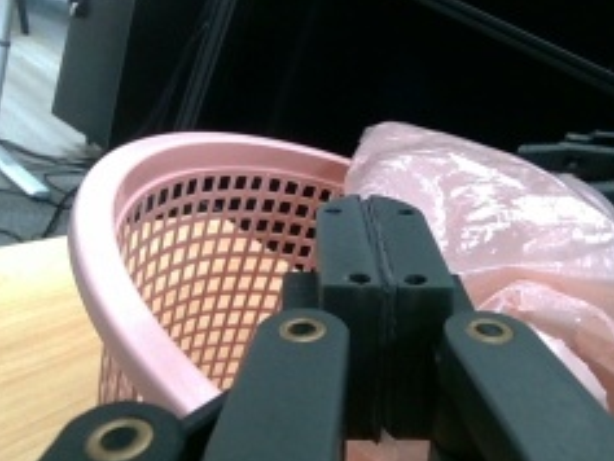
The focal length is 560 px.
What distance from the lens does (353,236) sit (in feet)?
0.36

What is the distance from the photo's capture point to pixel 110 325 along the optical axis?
13.5cm

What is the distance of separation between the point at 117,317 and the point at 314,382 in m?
0.08

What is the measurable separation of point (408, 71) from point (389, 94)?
0.244ft

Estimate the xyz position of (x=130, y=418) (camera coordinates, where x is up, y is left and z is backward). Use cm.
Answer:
(-2.1, 2.0, -6.3)

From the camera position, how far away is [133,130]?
6.208 ft

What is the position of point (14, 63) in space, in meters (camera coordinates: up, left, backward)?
(0.839, 1.470, -2.901)

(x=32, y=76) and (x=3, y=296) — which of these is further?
(x=32, y=76)

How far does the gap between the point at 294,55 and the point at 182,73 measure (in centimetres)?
38.6

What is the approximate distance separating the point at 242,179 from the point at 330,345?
24.5cm

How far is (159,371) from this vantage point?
0.411 feet

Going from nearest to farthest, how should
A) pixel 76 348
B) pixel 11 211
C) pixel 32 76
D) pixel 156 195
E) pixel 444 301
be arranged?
pixel 444 301 < pixel 156 195 < pixel 76 348 < pixel 11 211 < pixel 32 76

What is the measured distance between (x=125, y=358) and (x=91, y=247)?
4.1cm

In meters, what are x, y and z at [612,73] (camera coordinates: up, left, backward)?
(0.318, -0.622, -1.129)

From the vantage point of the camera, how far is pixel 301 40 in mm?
1611

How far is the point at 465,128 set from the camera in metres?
1.35

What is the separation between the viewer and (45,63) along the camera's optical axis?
120.53 inches

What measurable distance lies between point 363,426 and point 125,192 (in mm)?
151

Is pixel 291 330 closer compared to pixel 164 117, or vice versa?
pixel 291 330

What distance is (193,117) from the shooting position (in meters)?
1.71

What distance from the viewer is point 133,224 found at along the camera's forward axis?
23.1 centimetres

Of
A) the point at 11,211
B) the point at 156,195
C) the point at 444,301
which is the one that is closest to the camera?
the point at 444,301

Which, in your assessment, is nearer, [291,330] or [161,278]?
[291,330]
